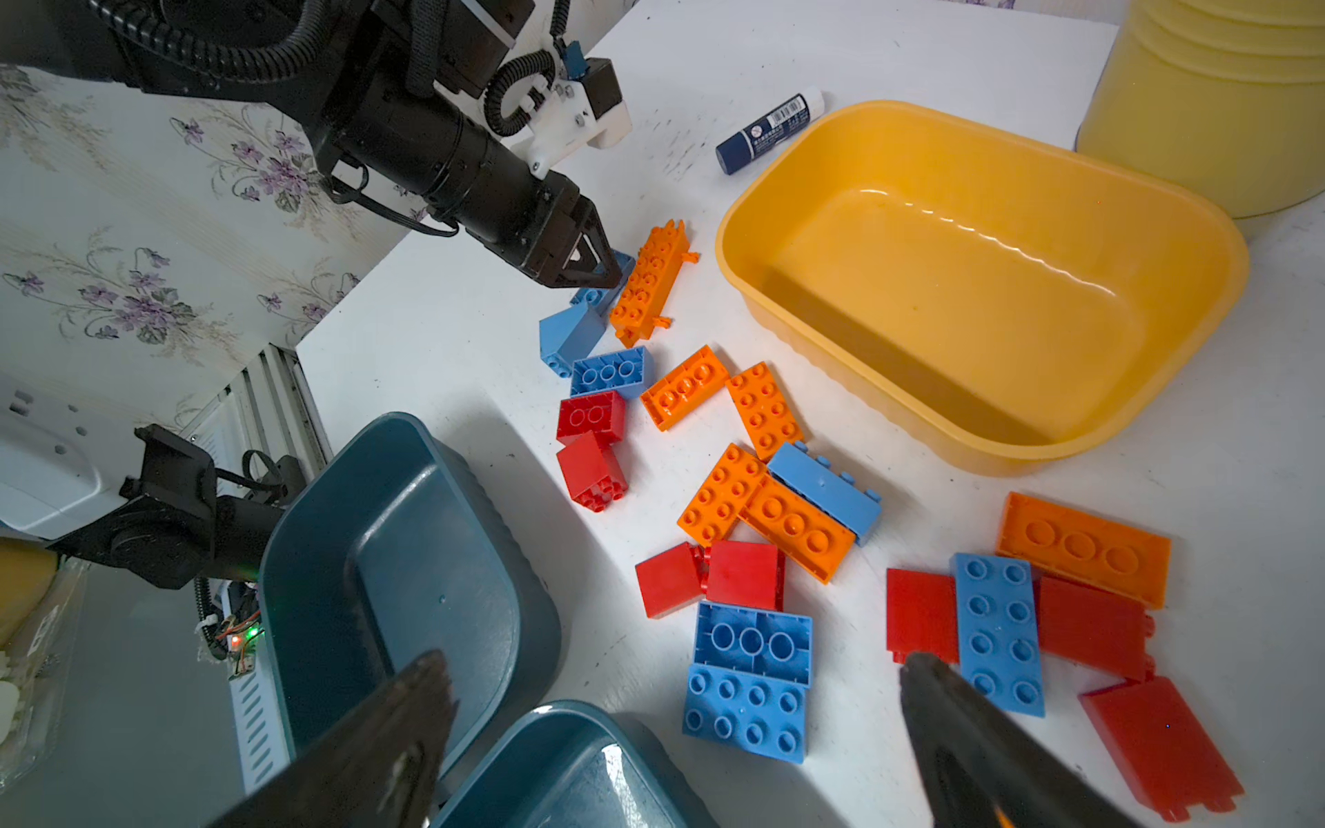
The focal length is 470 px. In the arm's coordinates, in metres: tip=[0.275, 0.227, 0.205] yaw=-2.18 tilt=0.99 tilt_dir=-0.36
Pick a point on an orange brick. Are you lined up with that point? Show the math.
Orange brick: pixel (811, 539)
Spot straight below the gripper: (786, 669)
Offset right in the picture ~ 0.022 m
Offset up in the picture ~ 0.064 m
Picture right, in the arm's axes = (cos(yaw), sin(yaw)) = (cos(-2.18), sin(-2.18)) = (-0.572, -0.820)
Picture up, in the arm's axes = (-sin(yaw), cos(yaw)) = (0.820, -0.572)
Move = offset right * picture right + offset up * picture up = 0.022 * (-0.572, -0.820) + 0.064 * (0.820, -0.572) = (0.040, -0.055) m
New position = tip + move = (0.275, 0.227) + (0.040, -0.055) = (0.315, 0.172) m
Length of the move = sqrt(0.040**2 + (-0.055)**2) = 0.068 m
Lined up (within 0.02 m)? 0.068 >= 0.02, so no
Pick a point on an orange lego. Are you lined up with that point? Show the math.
Orange lego: pixel (1092, 550)
Spot straight below the gripper: (786, 669)
Offset right in the picture ~ 0.151 m
Offset up in the picture ~ 0.047 m
Picture right, in the arm's axes = (cos(yaw), sin(yaw)) = (cos(-2.18), sin(-2.18)) = (-0.572, -0.820)
Picture up, in the arm's axes = (-sin(yaw), cos(yaw)) = (0.820, -0.572)
Move = offset right * picture right + offset up * picture up = 0.151 * (-0.572, -0.820) + 0.047 * (0.820, -0.572) = (-0.048, -0.151) m
New position = tip + move = (0.275, 0.227) + (-0.048, -0.151) = (0.227, 0.076) m
Length of the move = sqrt((-0.048)**2 + (-0.151)**2) = 0.158 m
Lined up (within 0.02 m)? 0.158 >= 0.02, so no
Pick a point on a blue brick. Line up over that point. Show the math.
Blue brick: pixel (996, 596)
Spot straight below the gripper: (786, 669)
Offset right in the picture ~ 0.104 m
Offset up in the picture ~ 0.029 m
Picture right, in the arm's axes = (cos(yaw), sin(yaw)) = (cos(-2.18), sin(-2.18)) = (-0.572, -0.820)
Picture up, in the arm's axes = (-sin(yaw), cos(yaw)) = (0.820, -0.572)
Move = offset right * picture right + offset up * picture up = 0.104 * (-0.572, -0.820) + 0.029 * (0.820, -0.572) = (-0.036, -0.102) m
New position = tip + move = (0.275, 0.227) + (-0.036, -0.102) = (0.239, 0.125) m
Length of the move = sqrt((-0.036)**2 + (-0.102)**2) = 0.108 m
Lined up already (within 0.02 m)? 0.108 >= 0.02, so no
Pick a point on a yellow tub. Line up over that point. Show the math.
Yellow tub: pixel (996, 280)
Spot straight below the gripper: (786, 669)
Offset right in the picture ~ 0.158 m
Offset up in the picture ~ 0.209 m
Picture right, in the arm's axes = (cos(yaw), sin(yaw)) = (cos(-2.18), sin(-2.18)) = (-0.572, -0.820)
Picture up, in the arm's axes = (-sin(yaw), cos(yaw)) = (0.820, -0.572)
Move = offset right * picture right + offset up * picture up = 0.158 * (-0.572, -0.820) + 0.209 * (0.820, -0.572) = (0.081, -0.249) m
New position = tip + move = (0.275, 0.227) + (0.081, -0.249) = (0.356, -0.022) m
Length of the move = sqrt(0.081**2 + (-0.249)**2) = 0.262 m
Lined up already (within 0.02 m)? 0.262 >= 0.02, so no
